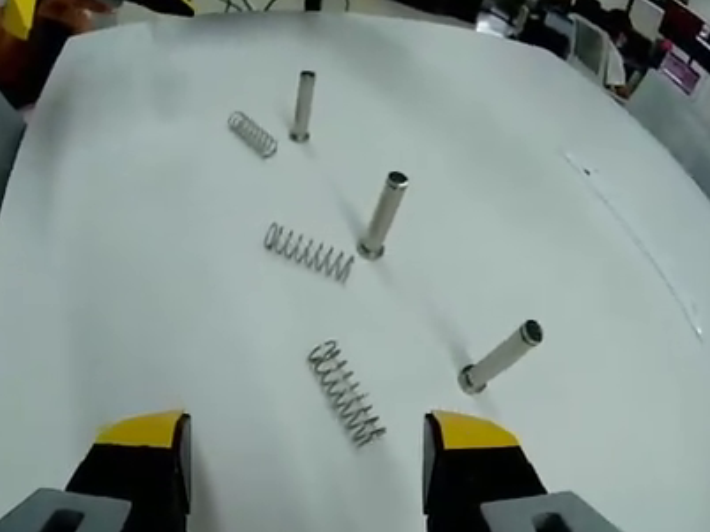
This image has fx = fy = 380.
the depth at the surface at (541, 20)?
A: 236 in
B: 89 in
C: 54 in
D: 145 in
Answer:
D: 145 in
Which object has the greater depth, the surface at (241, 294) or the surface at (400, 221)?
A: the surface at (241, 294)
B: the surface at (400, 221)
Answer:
B: the surface at (400, 221)
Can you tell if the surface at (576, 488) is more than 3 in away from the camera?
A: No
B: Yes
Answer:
B: Yes
